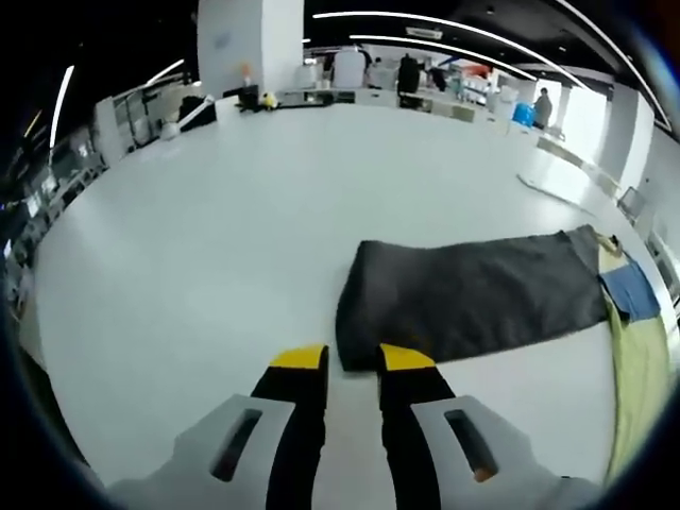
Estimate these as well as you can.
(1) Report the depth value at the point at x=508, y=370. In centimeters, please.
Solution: Maybe 10.8 cm.
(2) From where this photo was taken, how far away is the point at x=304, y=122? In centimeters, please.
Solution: Approximately 54.2 cm.
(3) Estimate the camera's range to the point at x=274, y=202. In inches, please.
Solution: Roughly 9.5 in.
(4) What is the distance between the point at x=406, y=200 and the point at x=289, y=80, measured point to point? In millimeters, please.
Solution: Looks like 2871 mm.
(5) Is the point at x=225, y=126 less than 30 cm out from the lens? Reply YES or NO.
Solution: NO
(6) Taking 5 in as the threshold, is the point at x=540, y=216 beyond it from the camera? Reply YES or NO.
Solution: YES
